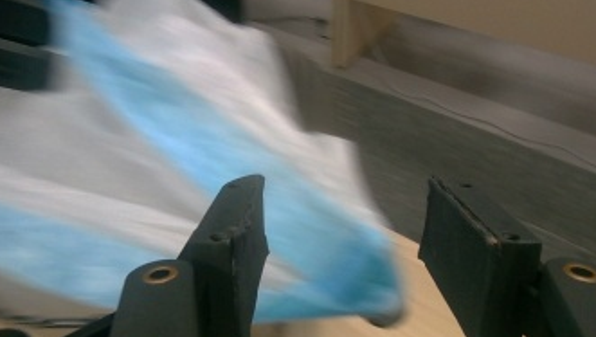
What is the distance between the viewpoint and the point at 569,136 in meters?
1.464

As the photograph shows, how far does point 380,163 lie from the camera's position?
54.99 inches

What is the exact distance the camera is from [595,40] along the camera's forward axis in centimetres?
117.6

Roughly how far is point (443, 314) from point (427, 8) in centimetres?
132.6

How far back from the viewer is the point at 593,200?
124.6 centimetres

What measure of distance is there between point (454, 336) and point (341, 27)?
4.997 feet

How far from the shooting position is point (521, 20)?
1269 millimetres

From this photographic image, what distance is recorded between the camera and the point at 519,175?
1332 millimetres

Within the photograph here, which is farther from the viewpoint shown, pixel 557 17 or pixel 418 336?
pixel 557 17

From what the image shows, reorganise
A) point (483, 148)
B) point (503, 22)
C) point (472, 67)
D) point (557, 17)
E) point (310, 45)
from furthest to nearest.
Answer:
point (310, 45), point (472, 67), point (483, 148), point (503, 22), point (557, 17)

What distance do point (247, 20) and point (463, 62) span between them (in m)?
1.166

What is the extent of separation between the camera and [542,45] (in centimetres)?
127.5

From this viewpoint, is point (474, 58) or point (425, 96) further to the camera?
point (474, 58)

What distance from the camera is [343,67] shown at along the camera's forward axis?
1824 millimetres

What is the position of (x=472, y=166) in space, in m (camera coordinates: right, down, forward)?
(0.621, -0.006, 1.371)

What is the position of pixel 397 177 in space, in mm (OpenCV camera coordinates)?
(344, 32, 1349)

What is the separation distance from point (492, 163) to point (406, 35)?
36.71 inches

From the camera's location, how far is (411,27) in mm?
2058

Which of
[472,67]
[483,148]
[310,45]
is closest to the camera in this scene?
[483,148]

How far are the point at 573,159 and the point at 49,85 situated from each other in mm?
1623

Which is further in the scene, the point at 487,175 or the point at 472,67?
the point at 472,67

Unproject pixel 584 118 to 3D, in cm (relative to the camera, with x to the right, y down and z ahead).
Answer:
(115.6, -20.4, 153.9)

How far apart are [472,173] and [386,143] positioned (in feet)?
1.061
